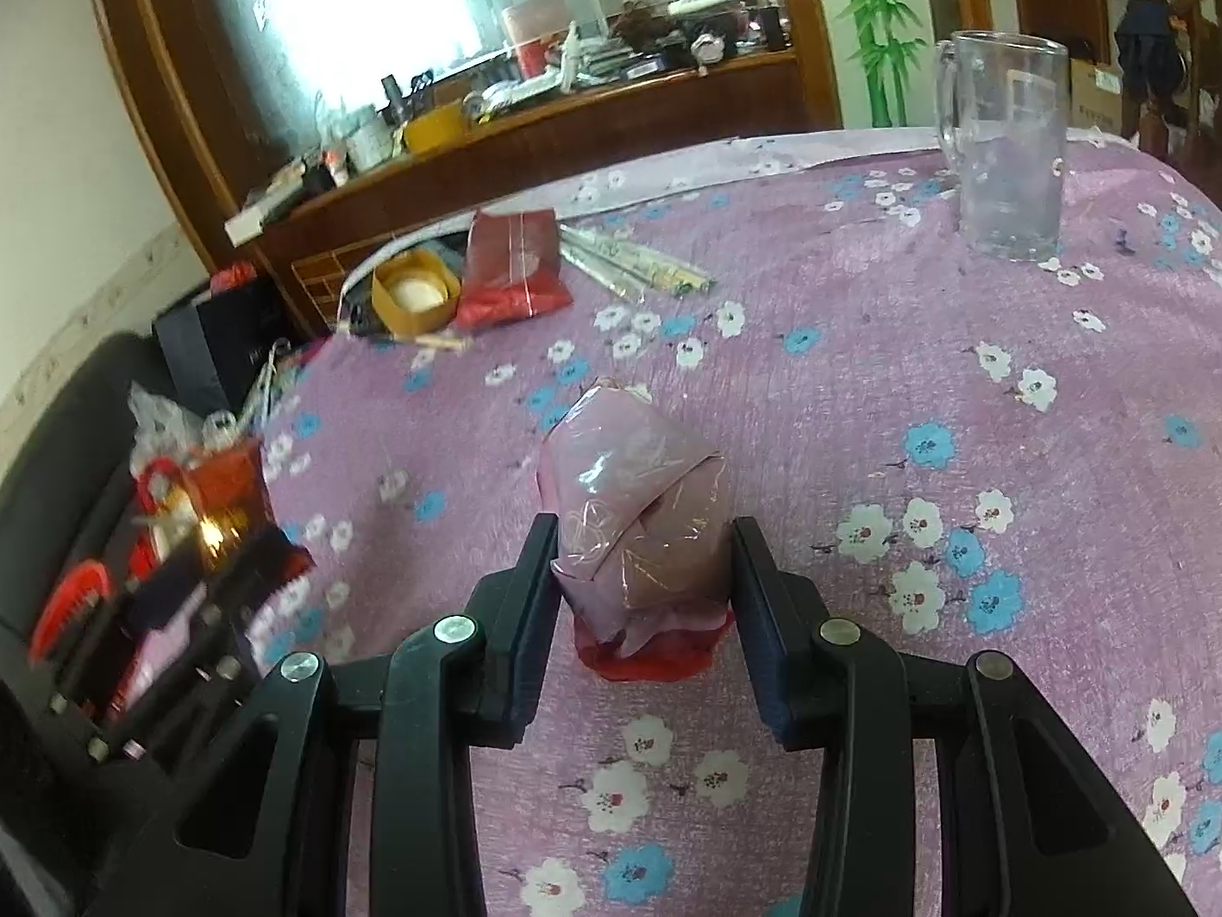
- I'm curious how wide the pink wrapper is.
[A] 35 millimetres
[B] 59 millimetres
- [A]
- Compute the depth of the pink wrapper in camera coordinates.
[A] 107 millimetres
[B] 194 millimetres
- [A]
